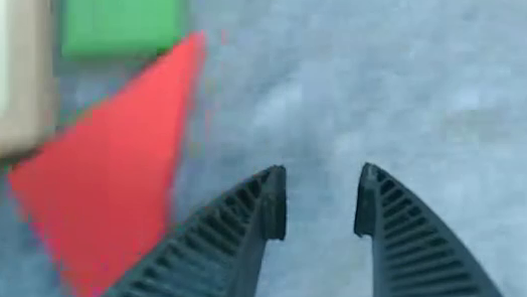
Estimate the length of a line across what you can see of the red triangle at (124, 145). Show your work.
Real size ≈ 3.8 cm
Endpoints: (94, 106), (169, 204)
Size in the image = √((169 - 94)² + (204 - 106)²) = 123 px
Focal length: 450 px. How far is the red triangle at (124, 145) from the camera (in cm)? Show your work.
Depth = focal length · real size / size in the image = 450 · 3.8 / 123 = 13.9 cm
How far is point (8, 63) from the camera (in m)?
0.144
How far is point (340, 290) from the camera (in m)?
0.136
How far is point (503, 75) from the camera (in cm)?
14.6
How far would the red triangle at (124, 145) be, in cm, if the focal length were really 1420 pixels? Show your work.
Depth = focal length · real size / size in the image = 1420 · 3.8 / 123 = 43.9 cm
